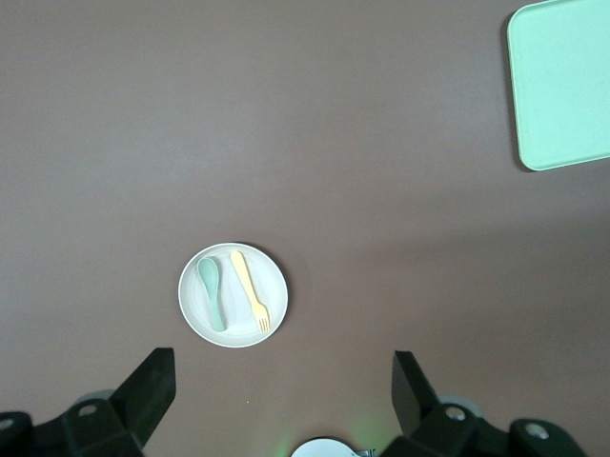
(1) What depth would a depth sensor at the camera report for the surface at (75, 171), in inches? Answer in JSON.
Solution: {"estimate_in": 25.9}
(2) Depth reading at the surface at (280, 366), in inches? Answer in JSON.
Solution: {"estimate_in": 28.0}
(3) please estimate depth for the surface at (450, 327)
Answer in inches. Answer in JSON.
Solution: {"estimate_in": 27.1}
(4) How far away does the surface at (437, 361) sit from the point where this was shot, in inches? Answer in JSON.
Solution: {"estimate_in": 27.6}
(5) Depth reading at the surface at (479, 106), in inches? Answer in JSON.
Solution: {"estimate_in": 24.5}
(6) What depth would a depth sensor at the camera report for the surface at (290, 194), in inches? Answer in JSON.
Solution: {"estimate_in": 25.8}
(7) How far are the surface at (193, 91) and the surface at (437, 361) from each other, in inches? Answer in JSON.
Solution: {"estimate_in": 26.1}
